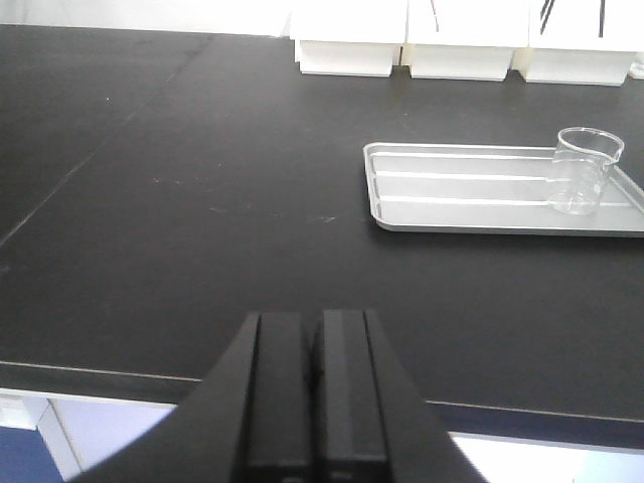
Find the distance between the spot at pixel x=360, y=163 and the camera.
0.495 meters

is the camera less than 1.4 meters away from the spot at pixel x=425, y=77
yes

Q: distance between the spot at pixel x=108, y=442 and the spot at pixel x=593, y=351?
0.345 meters

The spot at pixel x=366, y=50 to the spot at pixel x=360, y=163, how far?
0.263 meters

How far is the spot at pixel x=579, y=316 to the spot at pixel x=380, y=127?
0.314 meters

Distance from camera: which is greater, the spot at pixel x=380, y=127 or the spot at pixel x=366, y=50?
the spot at pixel x=366, y=50

Give me the depth of the spot at pixel x=579, y=316.
0.325 meters

Relative to the spot at pixel x=593, y=351, how far back does the spot at pixel x=108, y=442 sit?
0.080 meters

